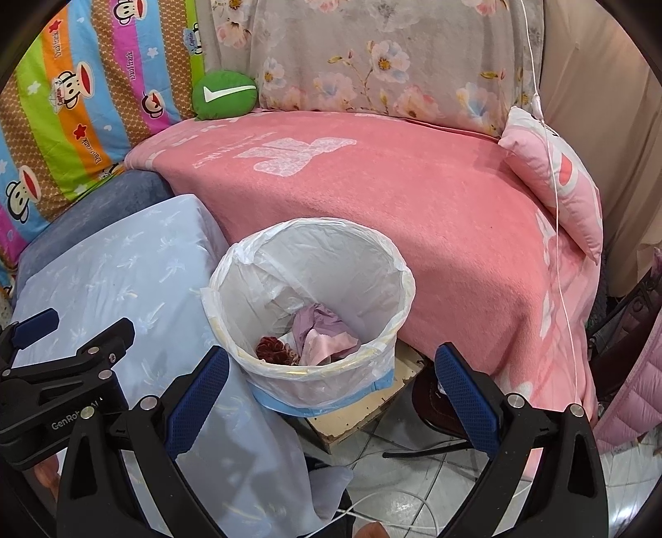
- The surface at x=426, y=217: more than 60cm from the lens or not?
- no
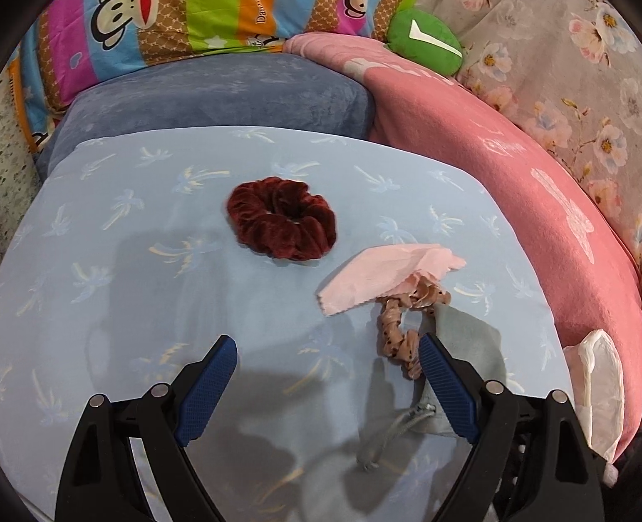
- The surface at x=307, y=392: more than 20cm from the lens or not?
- no
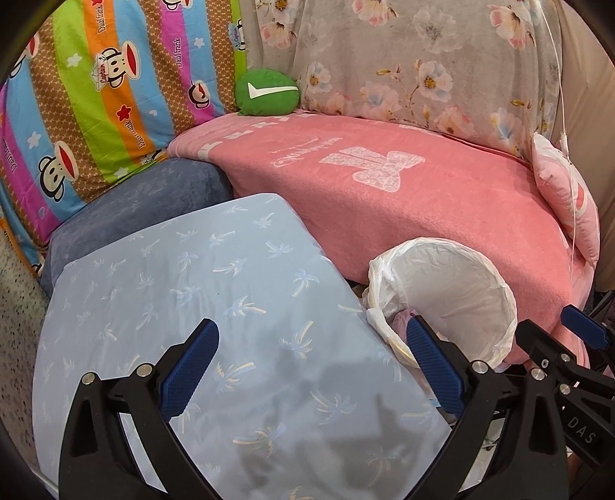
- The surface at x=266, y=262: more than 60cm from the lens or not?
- no
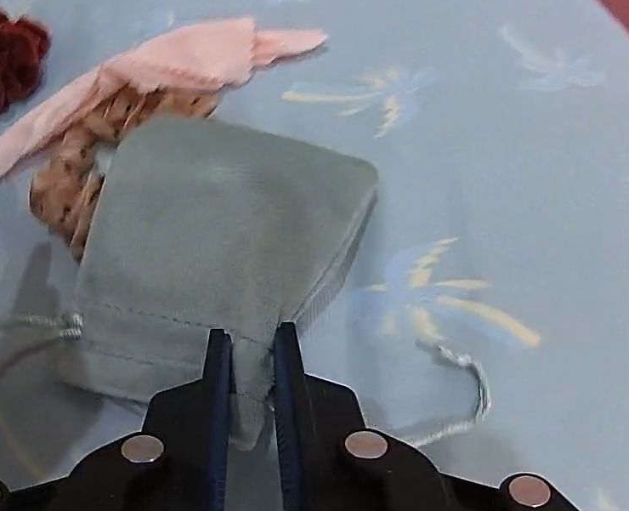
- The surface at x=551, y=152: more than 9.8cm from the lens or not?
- yes
